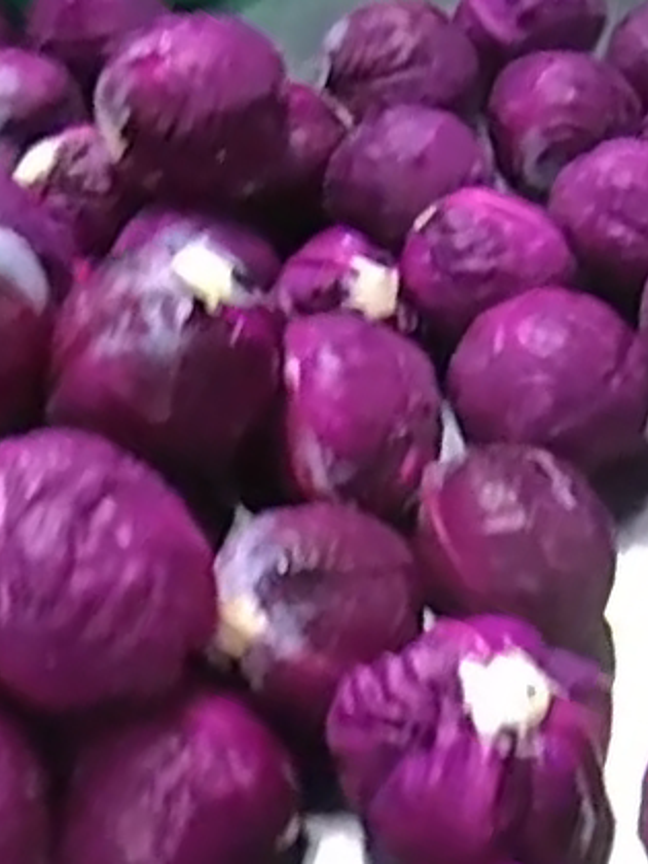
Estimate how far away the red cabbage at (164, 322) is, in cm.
59.8
